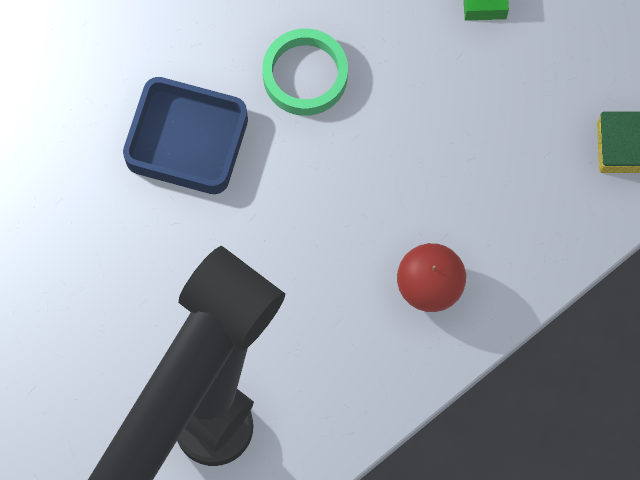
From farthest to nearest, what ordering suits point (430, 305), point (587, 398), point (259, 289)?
point (587, 398), point (430, 305), point (259, 289)

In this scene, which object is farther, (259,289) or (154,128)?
(154,128)

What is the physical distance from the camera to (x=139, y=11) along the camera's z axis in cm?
206.1

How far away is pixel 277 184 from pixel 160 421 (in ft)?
1.685

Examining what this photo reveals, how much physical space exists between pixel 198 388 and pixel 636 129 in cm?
68.1

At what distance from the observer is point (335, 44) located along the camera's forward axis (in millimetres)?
2023

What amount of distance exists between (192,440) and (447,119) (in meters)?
0.472

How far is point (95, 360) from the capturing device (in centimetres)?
194.4

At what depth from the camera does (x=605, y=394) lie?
2543mm

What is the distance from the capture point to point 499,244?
198.1cm

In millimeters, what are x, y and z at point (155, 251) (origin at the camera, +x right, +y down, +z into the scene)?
(-184, 13, 1979)

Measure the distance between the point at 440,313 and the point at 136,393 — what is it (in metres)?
0.346

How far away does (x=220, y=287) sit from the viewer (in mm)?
1543

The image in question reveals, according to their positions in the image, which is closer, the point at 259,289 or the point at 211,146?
the point at 259,289

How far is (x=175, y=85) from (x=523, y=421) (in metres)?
0.824

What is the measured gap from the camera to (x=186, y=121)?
6.626ft

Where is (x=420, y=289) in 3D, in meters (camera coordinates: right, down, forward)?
(0.108, 0.053, 1.902)

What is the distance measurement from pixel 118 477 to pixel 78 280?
0.463 m

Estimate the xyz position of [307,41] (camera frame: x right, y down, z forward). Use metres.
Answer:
(-0.014, -0.229, 2.038)

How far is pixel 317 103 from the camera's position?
2.003 metres

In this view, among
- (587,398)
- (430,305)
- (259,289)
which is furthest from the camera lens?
(587,398)

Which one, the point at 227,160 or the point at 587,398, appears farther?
the point at 587,398

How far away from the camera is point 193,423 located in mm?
1778
